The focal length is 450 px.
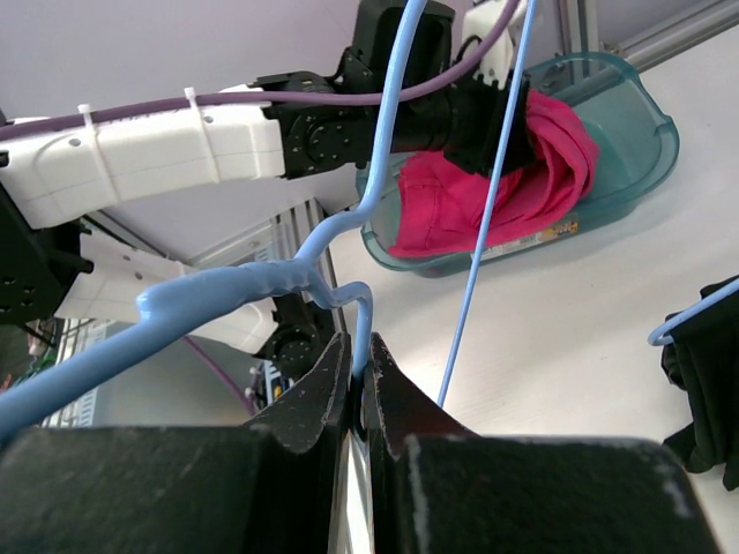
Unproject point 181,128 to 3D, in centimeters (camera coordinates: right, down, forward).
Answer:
(-12.6, -10.3, 30.3)

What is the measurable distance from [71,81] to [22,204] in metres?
0.364

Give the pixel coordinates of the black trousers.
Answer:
[707,381]

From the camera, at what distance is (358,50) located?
13.80 inches

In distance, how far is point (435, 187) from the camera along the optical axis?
24.46 inches

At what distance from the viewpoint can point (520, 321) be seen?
1.720 ft

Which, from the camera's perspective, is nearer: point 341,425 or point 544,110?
point 341,425

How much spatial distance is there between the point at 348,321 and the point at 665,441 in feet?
1.257

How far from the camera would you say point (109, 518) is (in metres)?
0.030

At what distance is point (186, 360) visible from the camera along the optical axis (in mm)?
724

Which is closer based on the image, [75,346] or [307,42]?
[307,42]

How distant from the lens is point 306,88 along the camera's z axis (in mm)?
340

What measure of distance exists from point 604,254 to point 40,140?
0.537 metres

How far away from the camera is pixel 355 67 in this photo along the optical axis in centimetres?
35.4

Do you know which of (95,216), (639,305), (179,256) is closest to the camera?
(639,305)

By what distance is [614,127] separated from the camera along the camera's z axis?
0.585 m

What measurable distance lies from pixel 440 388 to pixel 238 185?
454mm

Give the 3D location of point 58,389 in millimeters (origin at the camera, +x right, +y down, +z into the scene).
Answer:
(-43, 15, 61)
